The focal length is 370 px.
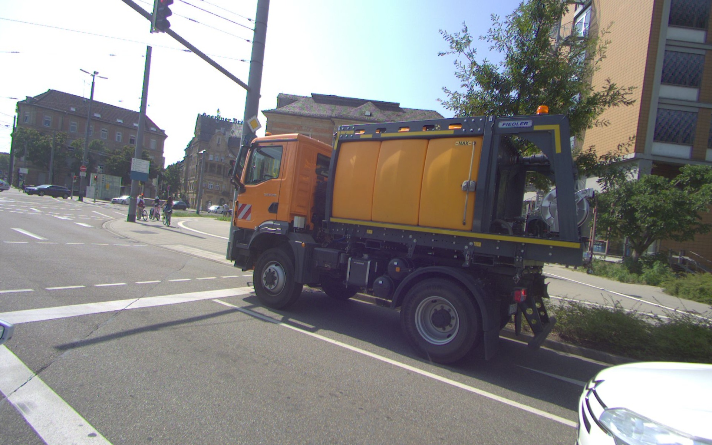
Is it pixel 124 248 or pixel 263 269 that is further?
pixel 124 248

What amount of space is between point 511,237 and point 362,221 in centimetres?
206

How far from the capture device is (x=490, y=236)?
438 centimetres

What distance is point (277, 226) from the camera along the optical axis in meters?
6.54

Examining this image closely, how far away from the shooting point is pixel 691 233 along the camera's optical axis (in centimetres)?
1956

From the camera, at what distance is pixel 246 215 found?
6859mm

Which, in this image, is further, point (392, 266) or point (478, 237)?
point (392, 266)

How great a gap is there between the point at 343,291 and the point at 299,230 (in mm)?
2163

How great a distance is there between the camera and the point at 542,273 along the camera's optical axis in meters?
5.87

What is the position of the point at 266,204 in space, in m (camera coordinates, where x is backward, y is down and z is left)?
(-6.59, -0.49, 1.64)

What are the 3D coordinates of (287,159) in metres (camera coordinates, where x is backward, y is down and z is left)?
(-6.39, -1.23, 1.22)

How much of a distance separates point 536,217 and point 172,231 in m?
17.9

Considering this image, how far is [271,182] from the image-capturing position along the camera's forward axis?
6.57m

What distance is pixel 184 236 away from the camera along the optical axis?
17409 mm

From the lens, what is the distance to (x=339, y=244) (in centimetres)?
675

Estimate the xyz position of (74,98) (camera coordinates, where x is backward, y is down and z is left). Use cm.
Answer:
(-7638, -2697, 5906)

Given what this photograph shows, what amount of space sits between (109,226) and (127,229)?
2.00 m

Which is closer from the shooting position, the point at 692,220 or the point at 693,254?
the point at 692,220

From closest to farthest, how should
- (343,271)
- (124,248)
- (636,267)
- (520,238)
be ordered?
(520,238)
(343,271)
(124,248)
(636,267)

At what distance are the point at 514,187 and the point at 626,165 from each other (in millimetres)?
1940

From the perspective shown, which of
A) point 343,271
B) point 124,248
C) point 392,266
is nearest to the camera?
point 392,266

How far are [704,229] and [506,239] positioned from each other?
2191 centimetres

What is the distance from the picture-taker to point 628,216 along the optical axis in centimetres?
2195
